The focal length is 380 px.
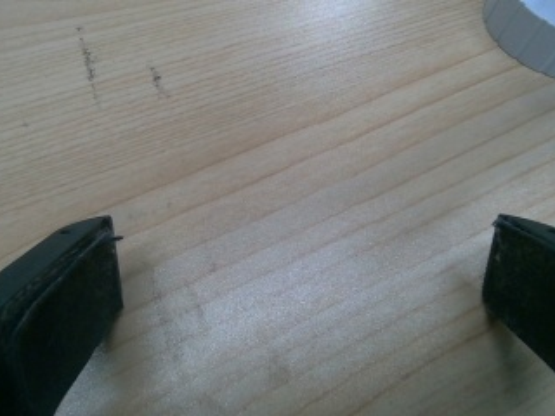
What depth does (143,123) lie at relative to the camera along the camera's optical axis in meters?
0.12

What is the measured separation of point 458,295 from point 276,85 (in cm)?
8.5

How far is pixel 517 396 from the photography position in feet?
0.29

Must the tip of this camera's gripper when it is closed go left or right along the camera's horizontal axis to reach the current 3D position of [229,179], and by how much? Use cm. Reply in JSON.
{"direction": "left", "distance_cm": 1.9}

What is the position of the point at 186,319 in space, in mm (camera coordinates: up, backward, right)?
(-28, -93, -23)

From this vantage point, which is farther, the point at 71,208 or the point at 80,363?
the point at 71,208

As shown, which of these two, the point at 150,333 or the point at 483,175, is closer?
the point at 150,333

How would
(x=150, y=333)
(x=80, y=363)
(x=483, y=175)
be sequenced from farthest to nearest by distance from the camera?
(x=483, y=175)
(x=150, y=333)
(x=80, y=363)

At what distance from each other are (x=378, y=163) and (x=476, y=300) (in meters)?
0.04

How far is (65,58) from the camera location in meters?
0.13

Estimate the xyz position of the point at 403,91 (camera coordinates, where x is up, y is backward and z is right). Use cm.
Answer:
(4.0, -12.9, 4.2)

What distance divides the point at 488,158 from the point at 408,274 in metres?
0.05

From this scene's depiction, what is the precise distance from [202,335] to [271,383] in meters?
0.02

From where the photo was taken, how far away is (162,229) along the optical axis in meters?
0.10

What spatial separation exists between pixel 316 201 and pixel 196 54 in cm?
7.2

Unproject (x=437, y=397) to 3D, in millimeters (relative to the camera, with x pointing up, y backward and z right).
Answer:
(-43, -87, 36)

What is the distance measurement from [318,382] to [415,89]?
9.8cm

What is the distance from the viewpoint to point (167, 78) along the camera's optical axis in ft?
0.42

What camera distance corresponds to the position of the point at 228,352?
0.294 feet

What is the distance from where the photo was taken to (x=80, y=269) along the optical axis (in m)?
0.07

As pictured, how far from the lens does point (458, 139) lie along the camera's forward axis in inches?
4.73

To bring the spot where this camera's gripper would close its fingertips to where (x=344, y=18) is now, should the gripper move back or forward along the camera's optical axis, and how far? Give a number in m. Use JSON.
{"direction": "forward", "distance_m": 0.031}

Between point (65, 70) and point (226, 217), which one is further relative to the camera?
point (65, 70)

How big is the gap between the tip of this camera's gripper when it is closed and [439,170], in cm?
4.8

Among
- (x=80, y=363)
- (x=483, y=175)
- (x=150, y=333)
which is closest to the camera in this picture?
(x=80, y=363)

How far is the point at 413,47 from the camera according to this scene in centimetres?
13.8

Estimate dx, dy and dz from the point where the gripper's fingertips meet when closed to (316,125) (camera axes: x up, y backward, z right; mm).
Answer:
(34, -7, 8)
